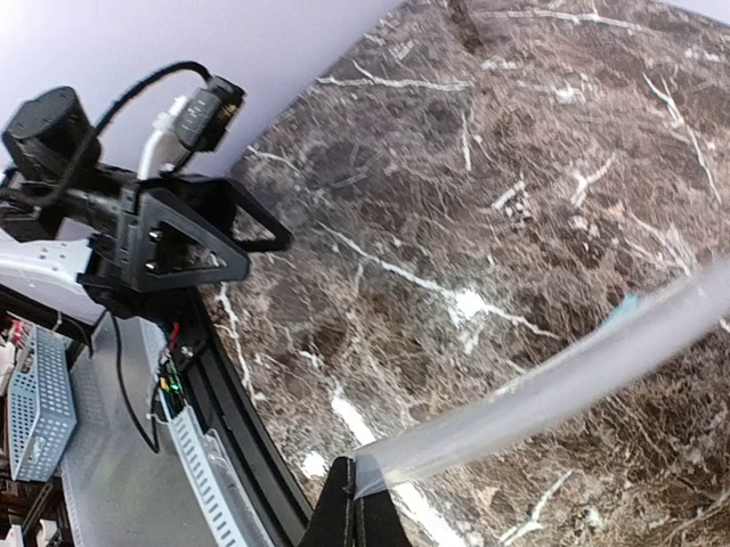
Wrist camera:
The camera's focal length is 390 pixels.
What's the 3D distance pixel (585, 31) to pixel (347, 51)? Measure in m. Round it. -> About 0.39 m.
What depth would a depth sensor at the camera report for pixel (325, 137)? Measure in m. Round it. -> About 0.50 m.
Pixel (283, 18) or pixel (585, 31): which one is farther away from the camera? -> Pixel (283, 18).
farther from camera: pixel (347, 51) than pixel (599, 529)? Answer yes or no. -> Yes.
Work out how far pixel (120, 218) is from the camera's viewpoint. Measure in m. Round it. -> About 0.23 m.
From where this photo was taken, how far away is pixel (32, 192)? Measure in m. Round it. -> About 0.24 m.
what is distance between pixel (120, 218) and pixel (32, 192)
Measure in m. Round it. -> About 0.11 m.
